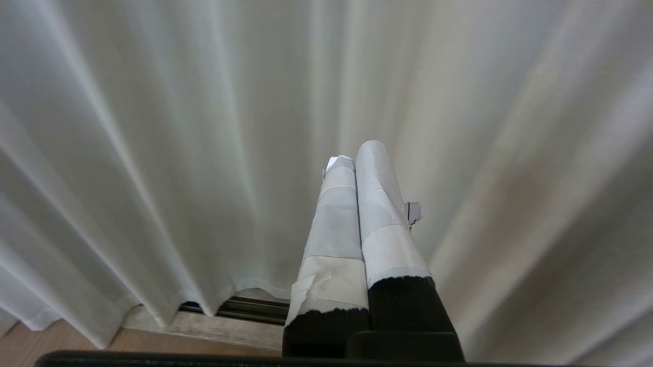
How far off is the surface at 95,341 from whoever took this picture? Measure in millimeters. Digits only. 985
